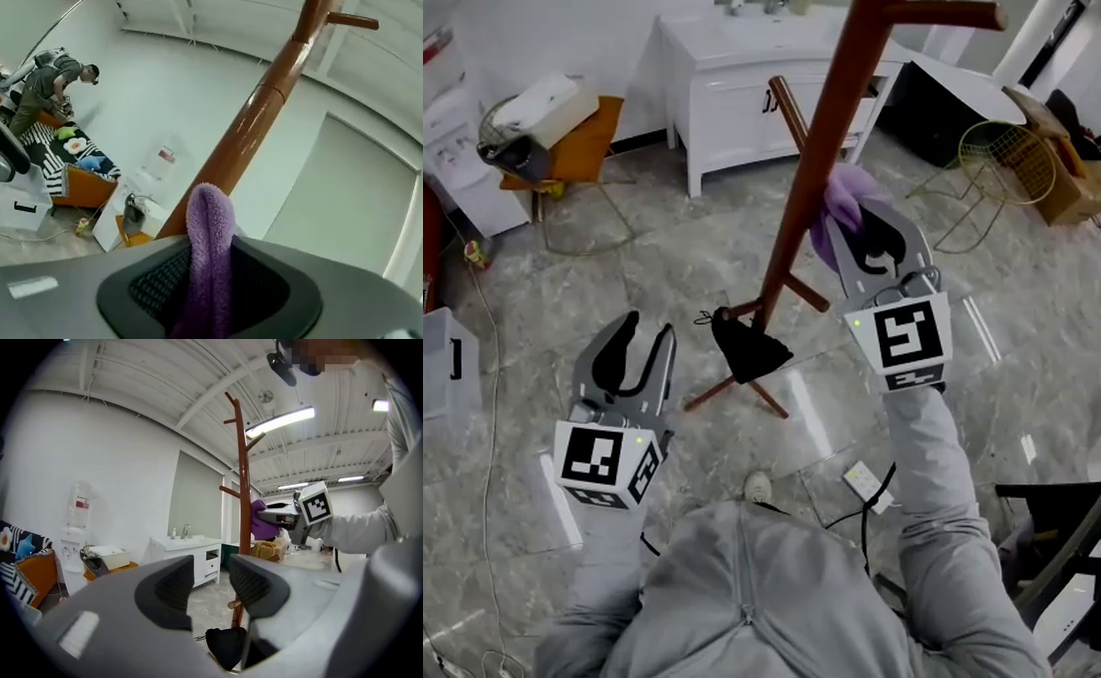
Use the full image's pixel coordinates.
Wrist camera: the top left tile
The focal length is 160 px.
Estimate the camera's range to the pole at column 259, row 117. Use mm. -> Approx. 127 mm.
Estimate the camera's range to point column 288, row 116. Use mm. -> Approx. 1543 mm.
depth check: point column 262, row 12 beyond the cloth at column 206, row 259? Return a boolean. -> True
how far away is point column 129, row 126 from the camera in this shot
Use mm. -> Approx. 1891 mm.
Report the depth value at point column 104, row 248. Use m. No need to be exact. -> Approx. 1.31 m.
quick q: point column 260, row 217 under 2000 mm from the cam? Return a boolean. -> True
